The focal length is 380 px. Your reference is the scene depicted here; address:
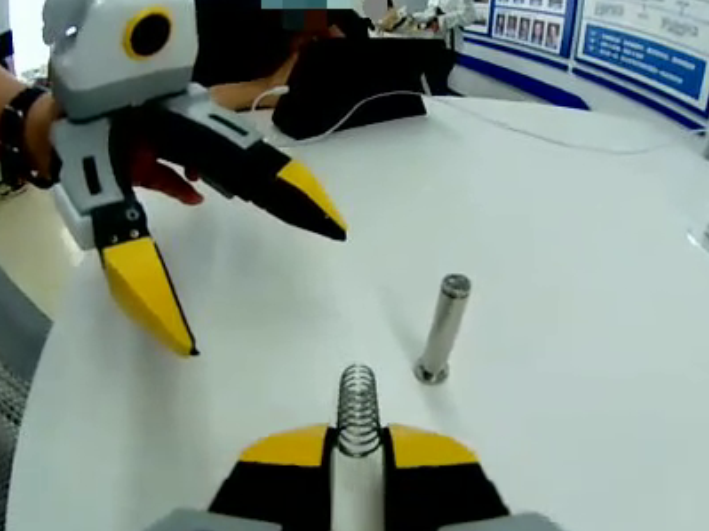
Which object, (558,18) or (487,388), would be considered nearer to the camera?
(487,388)

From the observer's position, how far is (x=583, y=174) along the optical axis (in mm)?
386

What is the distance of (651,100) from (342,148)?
7.462 ft

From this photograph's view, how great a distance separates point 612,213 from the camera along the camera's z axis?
312mm

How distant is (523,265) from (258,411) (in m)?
0.194

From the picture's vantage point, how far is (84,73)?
0.117m

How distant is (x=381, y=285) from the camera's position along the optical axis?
0.735 ft

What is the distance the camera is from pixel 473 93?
135.28 inches

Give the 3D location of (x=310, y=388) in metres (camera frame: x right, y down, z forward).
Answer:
(-0.021, 0.057, 0.166)

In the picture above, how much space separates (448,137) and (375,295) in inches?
12.18

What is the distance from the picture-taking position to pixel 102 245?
116 mm

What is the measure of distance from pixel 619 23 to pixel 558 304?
2565mm

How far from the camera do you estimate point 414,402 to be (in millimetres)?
161

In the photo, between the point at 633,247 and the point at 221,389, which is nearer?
the point at 221,389

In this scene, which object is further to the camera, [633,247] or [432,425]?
[633,247]

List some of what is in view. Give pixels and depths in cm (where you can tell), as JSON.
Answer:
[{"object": "pin", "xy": [441, 329], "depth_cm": 15.0}, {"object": "spring", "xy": [356, 409]}]

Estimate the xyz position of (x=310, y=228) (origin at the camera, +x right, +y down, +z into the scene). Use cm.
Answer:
(-2.3, -1.9, 19.1)

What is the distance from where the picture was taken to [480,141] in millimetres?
444
